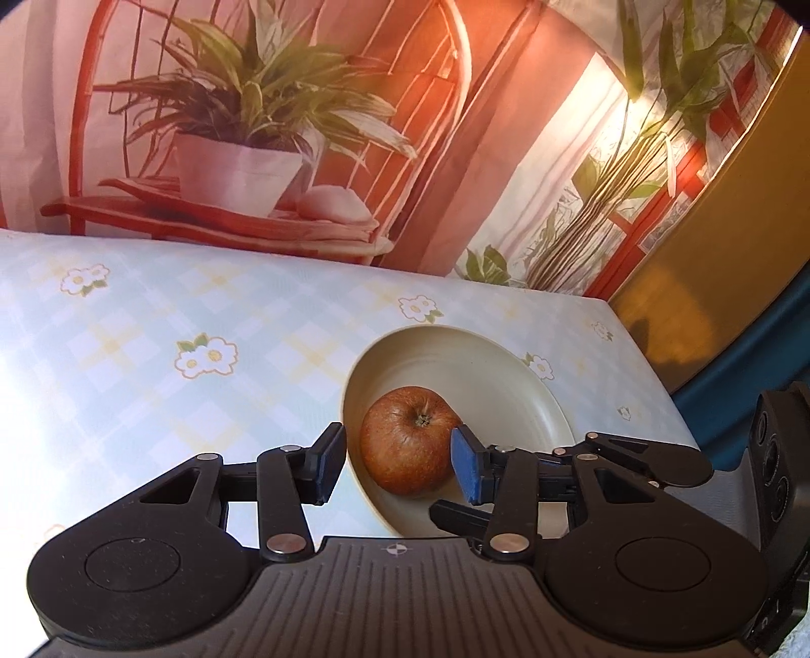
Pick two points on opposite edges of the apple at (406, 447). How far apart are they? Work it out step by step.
Real size ≈ 6.5 cm
Endpoints: (398, 494), (418, 386)
Apparent size = √((418 − 398)² + (494 − 386)²) = 110 px
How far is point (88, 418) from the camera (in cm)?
17.4
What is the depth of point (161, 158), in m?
0.31
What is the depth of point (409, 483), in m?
0.20
